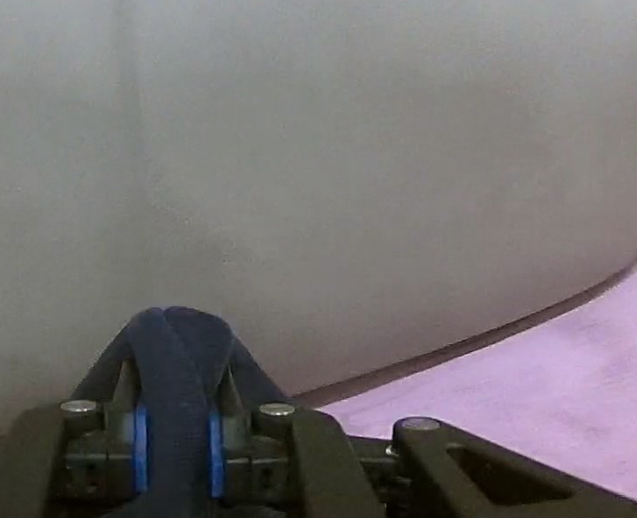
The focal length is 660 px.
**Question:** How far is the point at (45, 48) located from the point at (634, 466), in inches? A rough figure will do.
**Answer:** About 19 in.

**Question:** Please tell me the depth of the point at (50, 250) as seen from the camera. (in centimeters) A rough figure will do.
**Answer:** It's roughly 27 cm from the lens.

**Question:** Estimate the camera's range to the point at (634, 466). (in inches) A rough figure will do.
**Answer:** Depth: 17 in.

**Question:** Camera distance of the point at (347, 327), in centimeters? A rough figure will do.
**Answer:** The camera is 41 cm from the point at (347, 327).

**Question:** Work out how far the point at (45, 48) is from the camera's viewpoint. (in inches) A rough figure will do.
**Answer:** The depth is 9 in.

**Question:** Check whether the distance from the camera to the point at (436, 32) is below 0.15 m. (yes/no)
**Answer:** no

